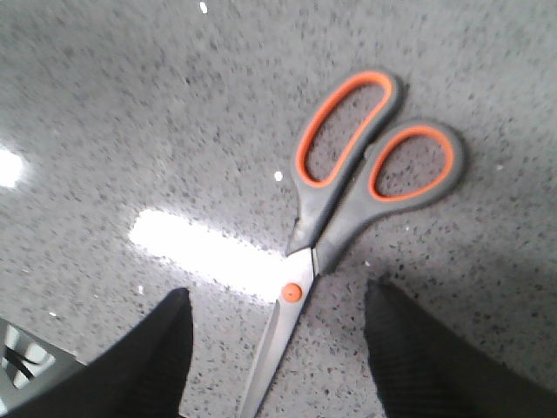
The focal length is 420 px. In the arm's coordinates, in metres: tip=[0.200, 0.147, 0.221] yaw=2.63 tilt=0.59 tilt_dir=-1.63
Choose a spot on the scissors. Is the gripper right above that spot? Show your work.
Scissors: pixel (341, 204)
Going straight down, the gripper lands at: (340, 292)
Gap right in the picture ~ 0.005 m
Gap up in the picture ~ 0.044 m
Picture right, in the arm's axes = (cos(yaw), sin(yaw)) = (cos(2.63), sin(2.63)) = (-0.872, 0.490)
Picture up, in the arm's axes = (-sin(yaw), cos(yaw)) = (-0.490, -0.872)
Move = gap right * picture right + gap up * picture up = 0.005 * (-0.872, 0.490) + 0.044 * (-0.490, -0.872) = (-0.026, -0.036) m
Target = tip + move = (0.200, 0.147) + (-0.026, -0.036) = (0.174, 0.111) m
Distance to move = sqrt((-0.026)**2 + (-0.036)**2) = 0.044 m
Lined up (within 0.02 m)? 0.044 >= 0.02, so no
